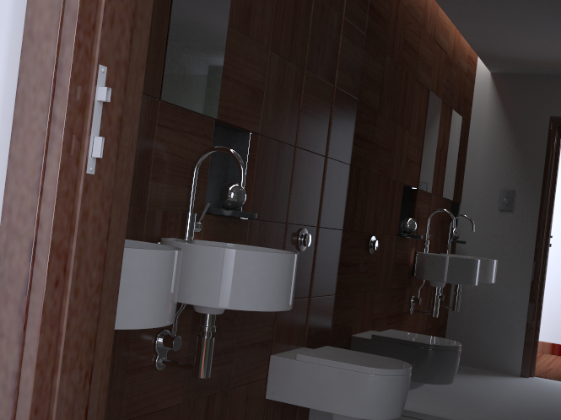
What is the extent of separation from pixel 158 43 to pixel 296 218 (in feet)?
3.80

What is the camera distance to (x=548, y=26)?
3.25 meters

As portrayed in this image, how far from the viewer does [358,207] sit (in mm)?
3589

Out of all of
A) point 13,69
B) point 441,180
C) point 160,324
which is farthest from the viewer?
point 441,180

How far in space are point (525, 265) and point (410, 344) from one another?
25.3 inches

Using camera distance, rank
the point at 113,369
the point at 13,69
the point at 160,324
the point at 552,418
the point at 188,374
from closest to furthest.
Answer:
the point at 13,69
the point at 160,324
the point at 113,369
the point at 188,374
the point at 552,418

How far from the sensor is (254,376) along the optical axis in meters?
2.95

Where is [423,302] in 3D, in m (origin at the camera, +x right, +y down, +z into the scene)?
(0.66, 0.43, 3.42)

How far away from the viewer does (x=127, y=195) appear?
3.53 ft

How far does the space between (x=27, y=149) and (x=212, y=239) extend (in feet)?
5.37

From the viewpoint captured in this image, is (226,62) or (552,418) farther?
(552,418)

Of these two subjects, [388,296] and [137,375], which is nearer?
[137,375]

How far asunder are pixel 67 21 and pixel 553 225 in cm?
269

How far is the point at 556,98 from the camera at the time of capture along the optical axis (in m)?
3.22

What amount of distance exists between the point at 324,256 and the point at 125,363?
141 centimetres

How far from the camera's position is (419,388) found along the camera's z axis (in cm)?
340

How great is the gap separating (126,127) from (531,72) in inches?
104

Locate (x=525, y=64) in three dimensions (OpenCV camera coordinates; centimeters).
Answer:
(109, -65, 329)

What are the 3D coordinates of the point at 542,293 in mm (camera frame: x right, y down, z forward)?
(1137, 361, 3188)

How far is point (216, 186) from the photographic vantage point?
2.78 metres

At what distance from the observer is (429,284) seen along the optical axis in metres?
3.41

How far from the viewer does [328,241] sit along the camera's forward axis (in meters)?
3.46

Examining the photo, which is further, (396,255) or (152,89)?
(396,255)
